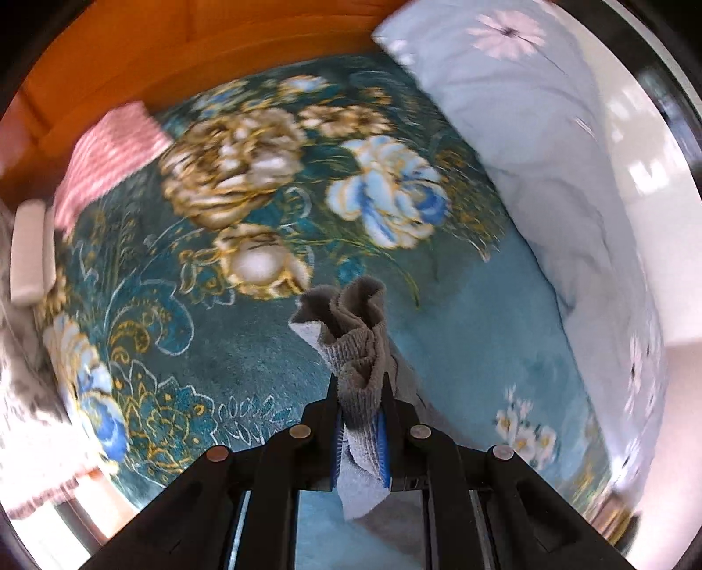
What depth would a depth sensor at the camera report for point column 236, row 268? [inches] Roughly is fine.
11 in
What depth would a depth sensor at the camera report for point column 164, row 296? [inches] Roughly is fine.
10 in
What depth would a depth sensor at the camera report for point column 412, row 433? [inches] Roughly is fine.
3 in
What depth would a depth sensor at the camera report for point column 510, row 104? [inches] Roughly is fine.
13 in
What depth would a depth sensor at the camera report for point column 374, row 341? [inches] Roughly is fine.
5 in
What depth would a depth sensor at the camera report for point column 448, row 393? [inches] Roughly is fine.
13 in
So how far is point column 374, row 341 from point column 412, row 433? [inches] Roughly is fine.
2 in
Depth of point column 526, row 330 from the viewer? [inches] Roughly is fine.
15 in
